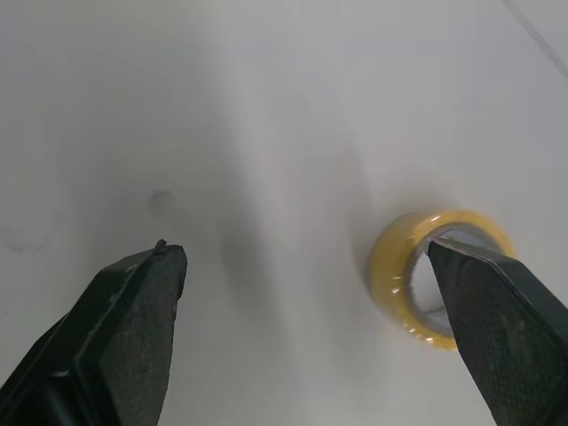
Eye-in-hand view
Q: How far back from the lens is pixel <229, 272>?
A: 0.114 m
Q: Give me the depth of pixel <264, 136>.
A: 0.119 m
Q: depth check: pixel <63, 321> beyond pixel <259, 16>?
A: nope
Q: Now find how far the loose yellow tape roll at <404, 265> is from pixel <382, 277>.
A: 0.009 m
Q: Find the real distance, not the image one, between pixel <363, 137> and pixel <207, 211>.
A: 0.061 m
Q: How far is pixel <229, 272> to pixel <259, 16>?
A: 0.089 m
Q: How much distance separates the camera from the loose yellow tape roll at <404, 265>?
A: 0.111 m
